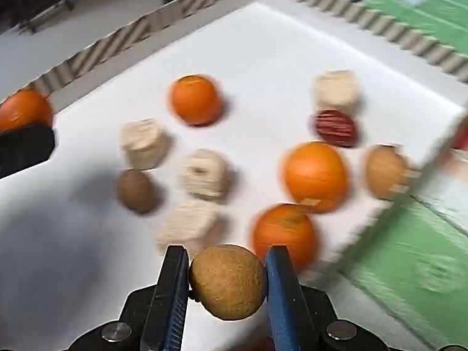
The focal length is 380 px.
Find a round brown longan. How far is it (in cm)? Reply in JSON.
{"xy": [228, 282], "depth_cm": 10.9}
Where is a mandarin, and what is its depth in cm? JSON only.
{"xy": [23, 108], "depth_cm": 16.5}
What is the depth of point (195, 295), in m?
0.113
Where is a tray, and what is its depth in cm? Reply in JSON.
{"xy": [267, 30], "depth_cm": 29.7}
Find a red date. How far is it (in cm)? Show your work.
Position in the image: (336, 128)
Endpoints: (313, 122), (358, 133)
Apparent span = √((358 − 313)² + (133 − 122)²) = 46 px
Real span ≈ 2.6 cm
Depth = focal length × real span / apparent span = 380 × 2.6 / 46 = 21.5 cm
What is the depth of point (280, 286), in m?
0.099
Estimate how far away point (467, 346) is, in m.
0.126
